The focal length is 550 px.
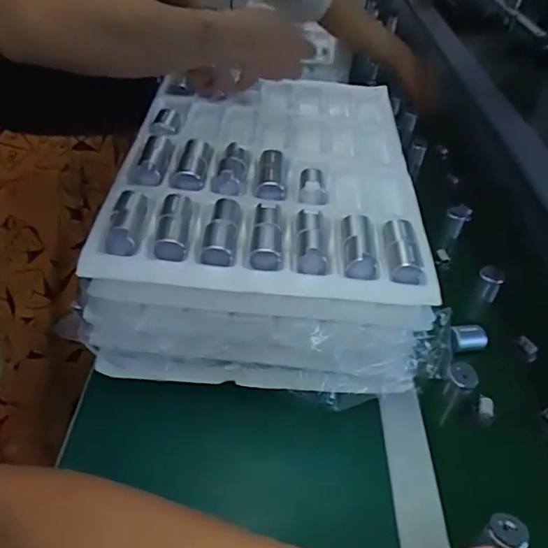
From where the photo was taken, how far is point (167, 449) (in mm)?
543

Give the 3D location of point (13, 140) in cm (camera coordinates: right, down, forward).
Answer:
(-28.2, -14.4, 59.1)

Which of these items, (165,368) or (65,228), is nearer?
(165,368)

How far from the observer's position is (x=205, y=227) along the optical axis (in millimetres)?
523

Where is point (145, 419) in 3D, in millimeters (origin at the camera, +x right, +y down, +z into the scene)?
(-128, 145, 544)

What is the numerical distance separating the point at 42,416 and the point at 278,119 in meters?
0.518

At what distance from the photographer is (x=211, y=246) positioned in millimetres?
496

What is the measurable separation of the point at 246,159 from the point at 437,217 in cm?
46.3

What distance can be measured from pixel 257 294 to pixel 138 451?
0.207m

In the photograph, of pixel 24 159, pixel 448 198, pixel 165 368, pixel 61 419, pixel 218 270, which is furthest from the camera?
pixel 448 198

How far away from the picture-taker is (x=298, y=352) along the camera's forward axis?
1.719 ft

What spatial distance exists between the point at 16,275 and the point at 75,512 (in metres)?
0.410

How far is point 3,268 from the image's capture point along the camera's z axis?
2.228 ft

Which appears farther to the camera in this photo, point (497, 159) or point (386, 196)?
point (497, 159)

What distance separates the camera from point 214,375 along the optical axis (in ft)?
1.780

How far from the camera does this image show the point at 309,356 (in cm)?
52.5

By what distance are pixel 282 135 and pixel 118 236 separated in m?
0.317

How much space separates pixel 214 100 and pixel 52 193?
0.255 m

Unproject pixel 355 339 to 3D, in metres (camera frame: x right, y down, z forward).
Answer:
(0.076, 0.061, 0.510)

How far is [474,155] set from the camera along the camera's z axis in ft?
3.859

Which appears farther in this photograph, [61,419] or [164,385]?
[61,419]

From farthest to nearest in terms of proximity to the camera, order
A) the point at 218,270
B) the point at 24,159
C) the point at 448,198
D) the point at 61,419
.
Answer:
the point at 448,198
the point at 61,419
the point at 24,159
the point at 218,270

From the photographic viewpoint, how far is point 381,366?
0.522 m
